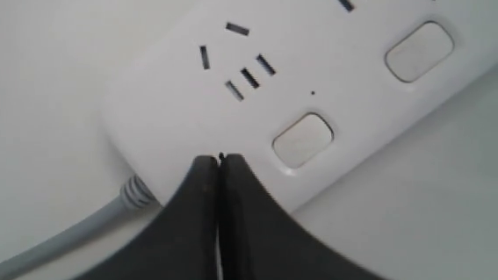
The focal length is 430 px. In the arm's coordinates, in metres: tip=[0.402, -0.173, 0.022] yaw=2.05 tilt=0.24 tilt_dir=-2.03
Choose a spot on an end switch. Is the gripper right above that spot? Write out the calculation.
End switch: at (303, 140)
Spot straight below the gripper: (235, 158)
Offset right in the image ≈ 0.023 m
Offset up in the image ≈ 0.015 m
Image right, in the arm's axes = (cos(yaw), sin(yaw)) = (cos(2.05), sin(2.05)) = (-0.461, 0.887)
Image up, in the arm's axes = (-sin(yaw), cos(yaw)) = (-0.887, -0.461)
Move = offset right · image right + offset up · image up = 0.023 · (-0.461, 0.887) + 0.015 · (-0.887, -0.461) = (-0.024, 0.013) m
Goal = tip + move = (0.402, -0.173) + (-0.024, 0.013) = (0.378, -0.160) m
Distance to move = √((-0.024)² + 0.013²) = 0.027 m
Lined up (within 0.02 m)? 0.027 ≥ 0.02, so no
